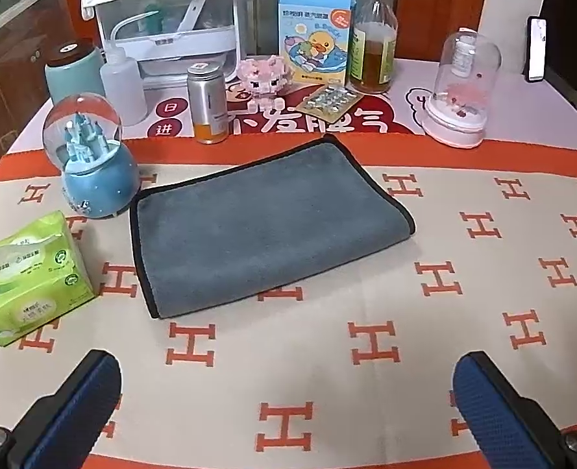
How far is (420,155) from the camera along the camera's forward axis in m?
0.560

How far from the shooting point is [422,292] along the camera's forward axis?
0.407 metres

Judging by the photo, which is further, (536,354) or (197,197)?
(197,197)

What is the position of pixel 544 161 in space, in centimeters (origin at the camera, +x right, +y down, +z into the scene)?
(43.4, -12.6, 56.9)

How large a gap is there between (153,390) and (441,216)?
38.7 cm

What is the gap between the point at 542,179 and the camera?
1.764 ft

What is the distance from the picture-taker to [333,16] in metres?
0.589

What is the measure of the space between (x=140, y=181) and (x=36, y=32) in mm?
688

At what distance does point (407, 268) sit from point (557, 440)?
36.9 centimetres

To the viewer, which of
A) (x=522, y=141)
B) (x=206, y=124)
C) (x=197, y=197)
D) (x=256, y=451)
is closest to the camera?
(x=256, y=451)

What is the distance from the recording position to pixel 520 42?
2.452 feet

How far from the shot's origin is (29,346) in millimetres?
353

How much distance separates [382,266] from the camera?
1.404 ft

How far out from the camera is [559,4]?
7.352ft

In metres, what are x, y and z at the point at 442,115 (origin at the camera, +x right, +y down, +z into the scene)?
(0.235, -0.182, 0.557)

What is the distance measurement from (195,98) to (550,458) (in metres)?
0.546

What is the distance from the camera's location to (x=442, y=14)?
727 millimetres

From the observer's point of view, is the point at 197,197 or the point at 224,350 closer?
the point at 224,350

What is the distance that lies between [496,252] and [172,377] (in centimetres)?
39.1

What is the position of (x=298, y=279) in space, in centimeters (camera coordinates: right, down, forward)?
(1.1, 4.6, 41.1)

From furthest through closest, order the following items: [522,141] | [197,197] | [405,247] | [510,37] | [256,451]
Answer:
[510,37] → [522,141] → [197,197] → [405,247] → [256,451]

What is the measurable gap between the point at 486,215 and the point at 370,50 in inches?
13.13
